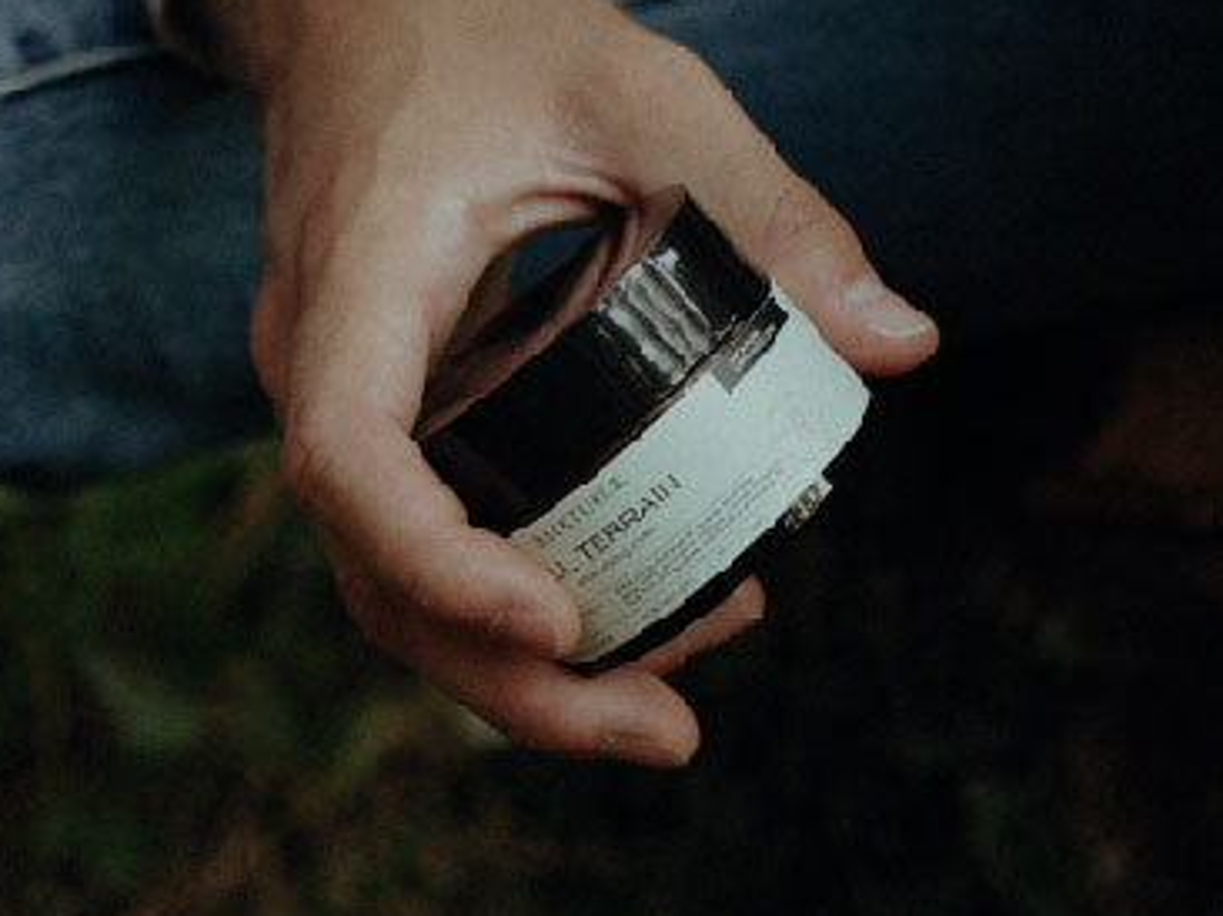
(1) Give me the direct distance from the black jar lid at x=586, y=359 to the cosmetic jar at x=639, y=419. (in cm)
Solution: 1.4 cm
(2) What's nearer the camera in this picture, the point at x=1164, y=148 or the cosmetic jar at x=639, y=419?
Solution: the cosmetic jar at x=639, y=419
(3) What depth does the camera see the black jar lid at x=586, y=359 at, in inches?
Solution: 34.4 in
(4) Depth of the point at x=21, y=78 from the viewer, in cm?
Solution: 103.9 cm
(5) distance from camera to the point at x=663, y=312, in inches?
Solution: 34.5 in
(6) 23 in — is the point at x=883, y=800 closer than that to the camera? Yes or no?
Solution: no
